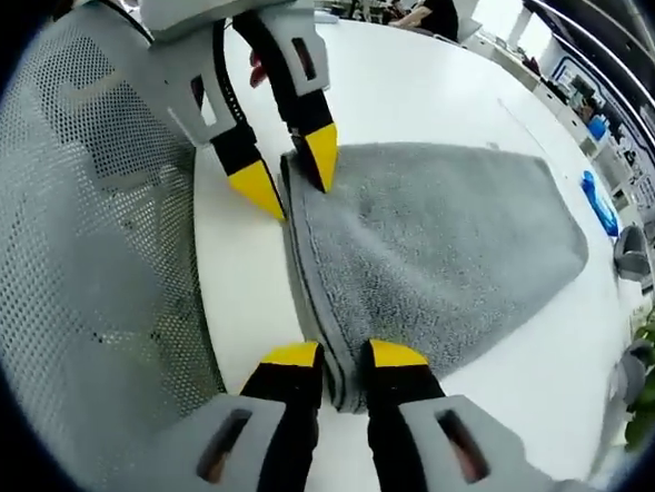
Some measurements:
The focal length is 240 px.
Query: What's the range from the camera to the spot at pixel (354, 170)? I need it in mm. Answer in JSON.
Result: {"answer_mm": 162}
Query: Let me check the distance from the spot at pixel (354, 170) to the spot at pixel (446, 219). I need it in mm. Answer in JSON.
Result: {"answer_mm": 76}
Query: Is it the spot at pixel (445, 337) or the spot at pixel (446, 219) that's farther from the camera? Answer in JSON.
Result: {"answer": "spot at pixel (446, 219)"}
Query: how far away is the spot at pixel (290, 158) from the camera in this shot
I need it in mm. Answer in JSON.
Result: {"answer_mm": 157}
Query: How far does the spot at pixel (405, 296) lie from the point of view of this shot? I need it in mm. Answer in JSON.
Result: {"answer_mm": 126}
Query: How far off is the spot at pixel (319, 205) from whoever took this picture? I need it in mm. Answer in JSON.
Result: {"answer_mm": 146}
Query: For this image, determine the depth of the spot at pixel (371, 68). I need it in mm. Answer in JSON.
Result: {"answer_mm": 278}
